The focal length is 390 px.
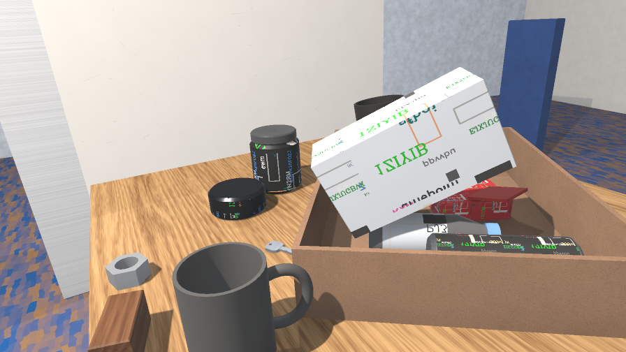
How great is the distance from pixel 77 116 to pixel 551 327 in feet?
2.566

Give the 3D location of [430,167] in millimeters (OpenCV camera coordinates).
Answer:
(114, -8, 376)

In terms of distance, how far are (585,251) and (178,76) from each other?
0.725 meters

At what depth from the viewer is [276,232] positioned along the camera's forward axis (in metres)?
0.517

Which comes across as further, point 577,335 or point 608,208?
point 608,208

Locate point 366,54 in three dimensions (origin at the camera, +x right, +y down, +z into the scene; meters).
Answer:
(0.134, -0.306, 0.967)

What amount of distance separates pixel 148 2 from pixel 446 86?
1.962 ft

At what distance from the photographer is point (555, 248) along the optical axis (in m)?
0.353

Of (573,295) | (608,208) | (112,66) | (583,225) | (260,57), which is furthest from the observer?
(260,57)

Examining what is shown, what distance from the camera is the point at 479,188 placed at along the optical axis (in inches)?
21.11

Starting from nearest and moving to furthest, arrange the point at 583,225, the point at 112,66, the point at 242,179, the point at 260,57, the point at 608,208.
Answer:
the point at 608,208
the point at 583,225
the point at 242,179
the point at 112,66
the point at 260,57

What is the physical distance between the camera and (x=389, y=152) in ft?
1.215

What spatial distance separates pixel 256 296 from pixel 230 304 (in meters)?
0.021

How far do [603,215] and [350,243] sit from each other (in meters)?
0.262

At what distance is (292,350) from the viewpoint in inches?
12.91

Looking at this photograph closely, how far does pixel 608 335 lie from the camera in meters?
0.322

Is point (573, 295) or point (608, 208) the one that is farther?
point (608, 208)

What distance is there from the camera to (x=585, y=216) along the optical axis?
411mm

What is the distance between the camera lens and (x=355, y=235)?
0.412 meters

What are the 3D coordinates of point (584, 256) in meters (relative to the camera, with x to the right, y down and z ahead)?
(0.214, 0.064, 0.304)

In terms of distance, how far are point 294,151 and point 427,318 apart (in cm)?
34.7

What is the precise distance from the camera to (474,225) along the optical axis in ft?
1.372
